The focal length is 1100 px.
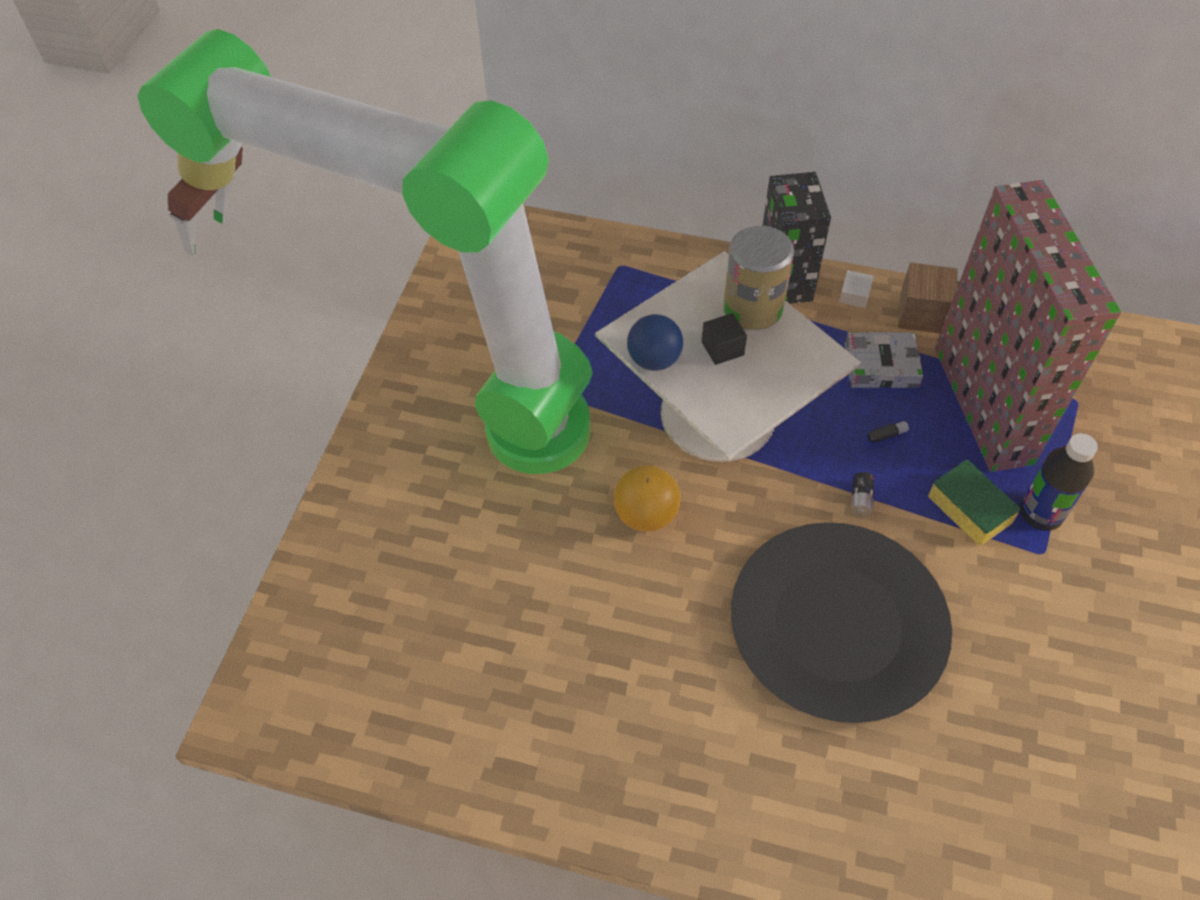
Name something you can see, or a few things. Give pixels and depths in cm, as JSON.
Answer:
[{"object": "box", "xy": [1023, 324], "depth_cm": 124.1}, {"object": "ball", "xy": [655, 342], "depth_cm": 125.5}]

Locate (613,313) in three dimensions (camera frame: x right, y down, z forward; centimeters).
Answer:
(1.9, -19.2, 154.4)

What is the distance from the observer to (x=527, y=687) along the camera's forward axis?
1236 mm

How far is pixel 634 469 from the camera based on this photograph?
1.321m

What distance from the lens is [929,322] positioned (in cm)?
150.1

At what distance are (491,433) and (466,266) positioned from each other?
0.943 ft

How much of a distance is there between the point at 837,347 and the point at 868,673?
38.6cm

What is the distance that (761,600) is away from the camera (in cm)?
128.1

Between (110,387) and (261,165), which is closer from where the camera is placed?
(110,387)

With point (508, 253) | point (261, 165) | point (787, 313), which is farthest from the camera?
point (261, 165)

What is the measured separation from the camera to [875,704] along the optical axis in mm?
1204

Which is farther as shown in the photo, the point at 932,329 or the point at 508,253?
the point at 932,329

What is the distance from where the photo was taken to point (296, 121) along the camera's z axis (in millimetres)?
1152

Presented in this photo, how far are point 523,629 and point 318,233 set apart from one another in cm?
160.8

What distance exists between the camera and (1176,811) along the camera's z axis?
114.8 centimetres

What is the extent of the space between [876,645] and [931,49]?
836 mm

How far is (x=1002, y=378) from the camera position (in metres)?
1.312

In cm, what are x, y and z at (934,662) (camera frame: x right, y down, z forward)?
(37.5, 23.8, 122.8)
